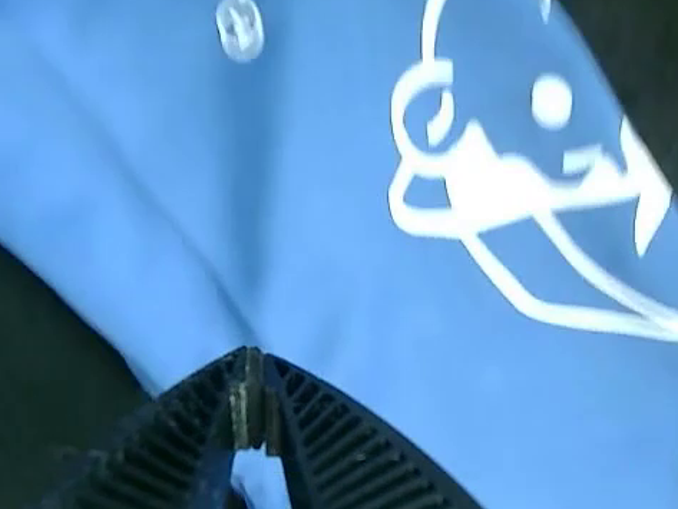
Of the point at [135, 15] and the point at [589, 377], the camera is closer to the point at [135, 15].
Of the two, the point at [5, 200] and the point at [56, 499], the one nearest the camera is the point at [56, 499].
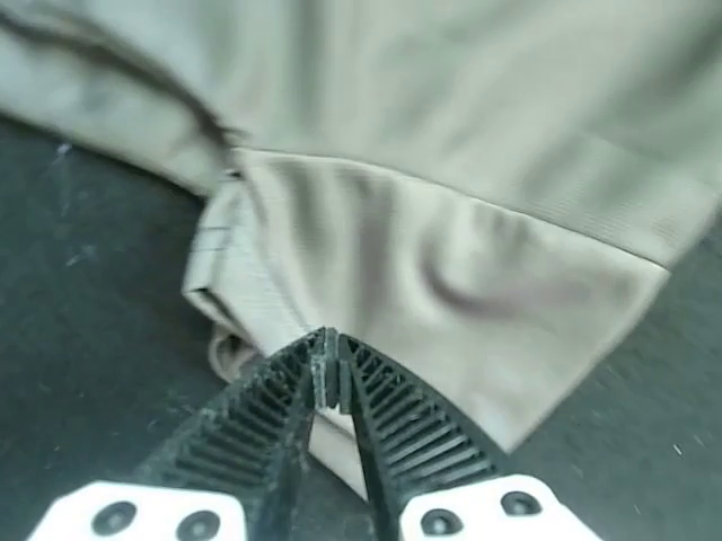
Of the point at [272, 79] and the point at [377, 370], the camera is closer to the point at [377, 370].
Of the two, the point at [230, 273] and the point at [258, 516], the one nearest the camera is the point at [258, 516].
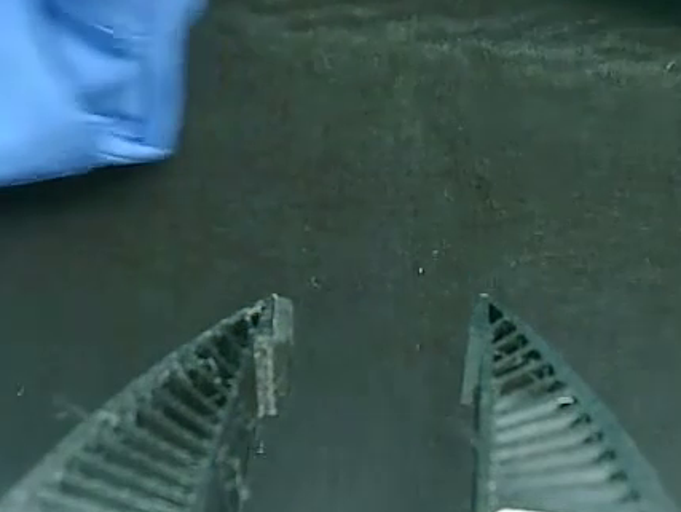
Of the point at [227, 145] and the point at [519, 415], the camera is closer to the point at [519, 415].
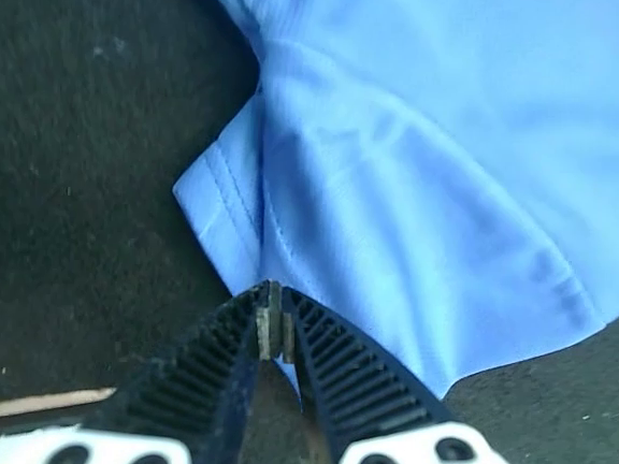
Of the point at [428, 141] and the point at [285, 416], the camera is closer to the point at [428, 141].
